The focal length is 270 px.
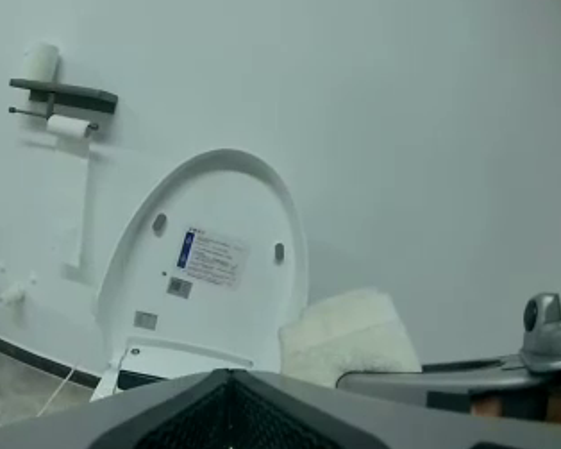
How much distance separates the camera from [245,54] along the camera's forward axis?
0.603 meters

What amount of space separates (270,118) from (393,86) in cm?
34.5

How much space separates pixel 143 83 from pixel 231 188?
0.367m

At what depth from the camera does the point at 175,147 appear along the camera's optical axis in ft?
2.077

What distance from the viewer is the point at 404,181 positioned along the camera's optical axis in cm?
75.3

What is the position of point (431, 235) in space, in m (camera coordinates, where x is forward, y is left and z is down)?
(0.812, -0.469, 0.028)

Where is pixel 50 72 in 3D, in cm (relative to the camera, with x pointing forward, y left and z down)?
(48.4, 55.8, -40.7)

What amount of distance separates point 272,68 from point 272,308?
570 mm

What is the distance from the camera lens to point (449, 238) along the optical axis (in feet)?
2.714

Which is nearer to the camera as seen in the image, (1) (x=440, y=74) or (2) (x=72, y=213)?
(2) (x=72, y=213)

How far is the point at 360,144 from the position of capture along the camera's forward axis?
0.706 metres

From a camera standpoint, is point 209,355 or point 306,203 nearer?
point 209,355

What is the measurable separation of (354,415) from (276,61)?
2.342 ft

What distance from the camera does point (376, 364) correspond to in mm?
138

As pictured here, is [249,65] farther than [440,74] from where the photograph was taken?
No

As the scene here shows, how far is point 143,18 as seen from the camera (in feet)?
1.749

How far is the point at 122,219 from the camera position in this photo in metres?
0.654

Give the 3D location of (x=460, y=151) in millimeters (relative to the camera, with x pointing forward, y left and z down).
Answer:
(759, -542, -220)

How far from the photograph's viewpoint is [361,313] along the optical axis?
158 millimetres

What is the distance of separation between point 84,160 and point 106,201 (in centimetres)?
12.9

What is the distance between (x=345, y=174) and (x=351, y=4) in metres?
0.450
